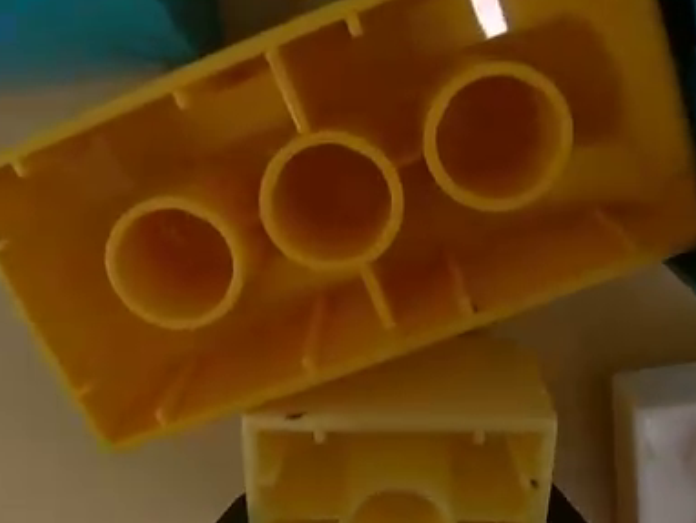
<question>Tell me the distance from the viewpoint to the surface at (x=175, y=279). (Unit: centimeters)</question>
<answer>about 8.2 centimeters</answer>
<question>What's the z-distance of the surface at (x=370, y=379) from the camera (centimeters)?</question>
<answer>about 8.2 centimeters</answer>
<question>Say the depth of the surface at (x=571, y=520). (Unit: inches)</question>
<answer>about 3.1 inches</answer>
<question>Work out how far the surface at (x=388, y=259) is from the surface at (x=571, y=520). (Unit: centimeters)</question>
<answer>about 3.6 centimeters</answer>
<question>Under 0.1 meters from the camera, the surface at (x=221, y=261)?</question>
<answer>yes</answer>
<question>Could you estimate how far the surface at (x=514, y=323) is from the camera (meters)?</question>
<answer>about 0.097 meters</answer>
